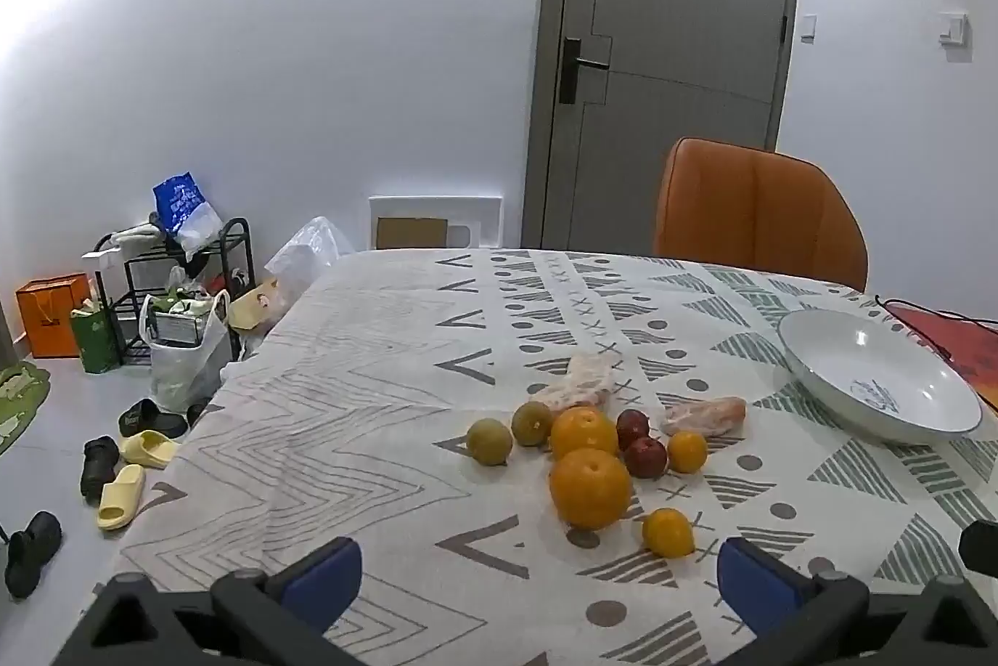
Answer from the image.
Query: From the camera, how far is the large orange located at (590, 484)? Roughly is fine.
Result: I'd estimate 26 cm.
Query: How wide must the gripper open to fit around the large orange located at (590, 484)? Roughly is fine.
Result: It's about 4 cm across.
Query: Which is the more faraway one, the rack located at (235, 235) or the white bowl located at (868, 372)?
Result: The rack is further away.
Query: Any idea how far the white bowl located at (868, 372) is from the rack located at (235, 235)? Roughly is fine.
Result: Around 188 cm, point to point.
